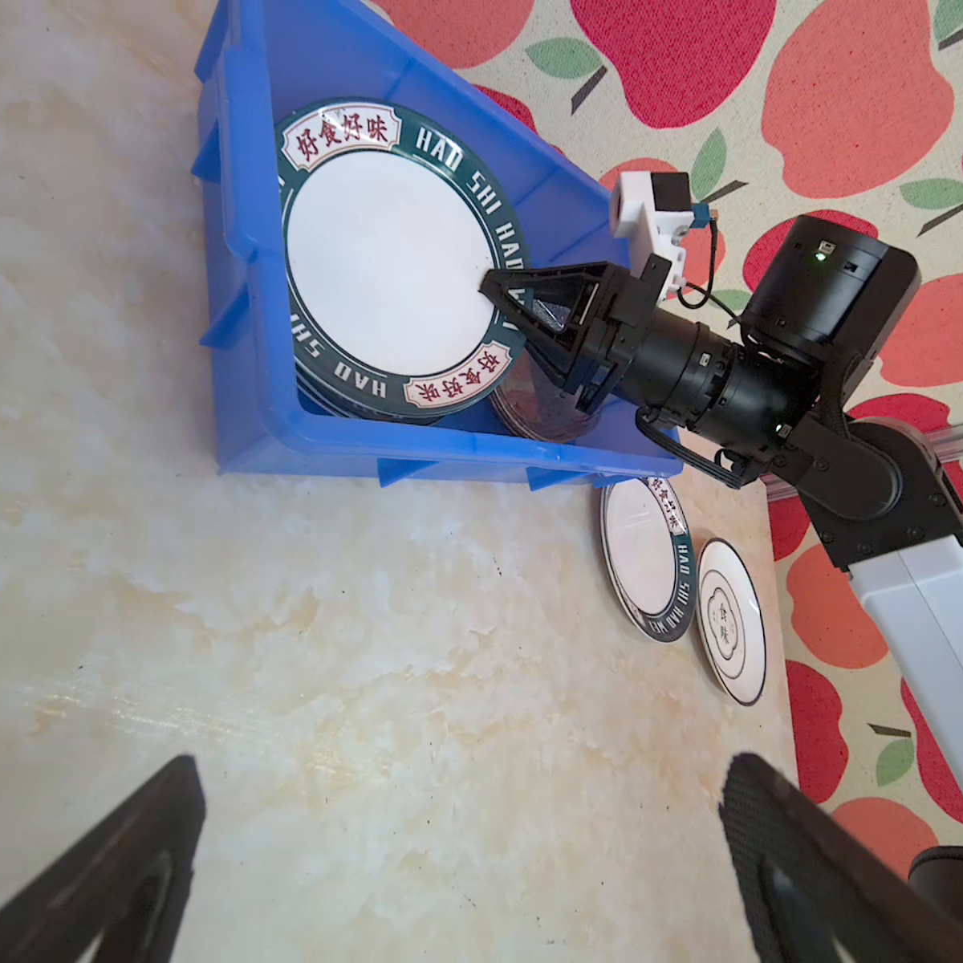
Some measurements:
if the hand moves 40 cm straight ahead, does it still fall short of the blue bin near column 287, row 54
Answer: Nope
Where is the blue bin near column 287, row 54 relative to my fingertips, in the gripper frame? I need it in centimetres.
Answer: Move 9.5 cm left, 14.8 cm up and 30.7 cm forward.
